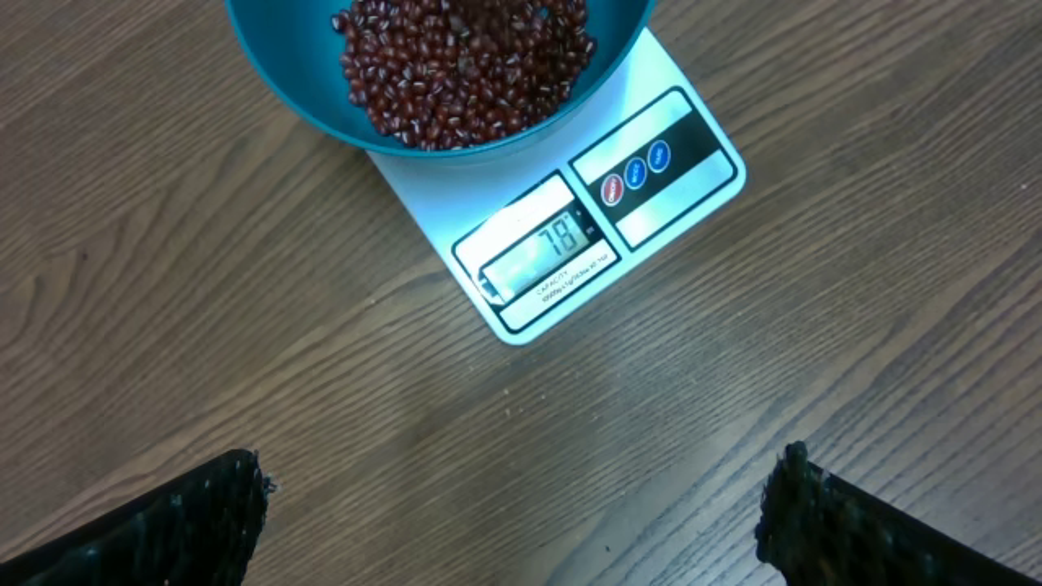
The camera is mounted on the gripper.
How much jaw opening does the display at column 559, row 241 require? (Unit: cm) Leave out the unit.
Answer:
2.0
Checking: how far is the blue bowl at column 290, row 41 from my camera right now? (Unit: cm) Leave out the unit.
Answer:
22.6
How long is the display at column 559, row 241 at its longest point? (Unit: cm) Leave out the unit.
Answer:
5.2
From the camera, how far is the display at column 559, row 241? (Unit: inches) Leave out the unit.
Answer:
10.5
